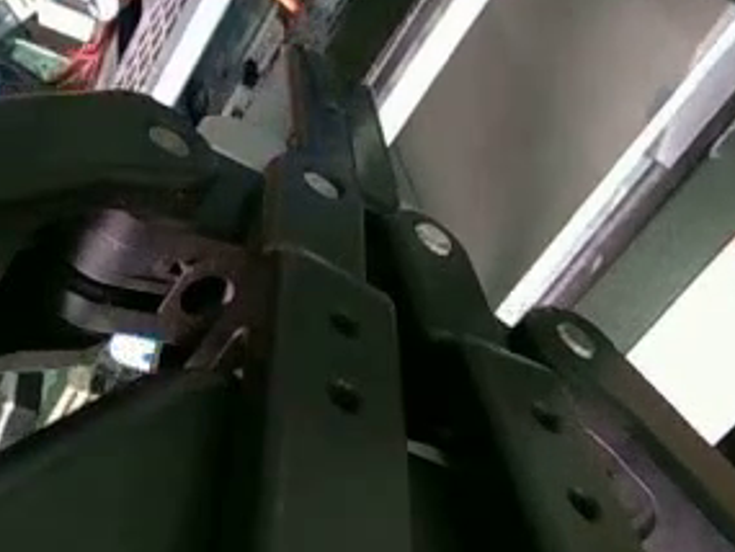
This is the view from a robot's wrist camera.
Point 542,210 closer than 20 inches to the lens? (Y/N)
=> Y
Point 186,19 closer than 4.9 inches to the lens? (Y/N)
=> N
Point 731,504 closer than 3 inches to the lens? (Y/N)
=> N
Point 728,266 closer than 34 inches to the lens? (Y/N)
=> Y
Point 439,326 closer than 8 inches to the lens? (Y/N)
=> Y
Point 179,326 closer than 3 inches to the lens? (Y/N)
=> N
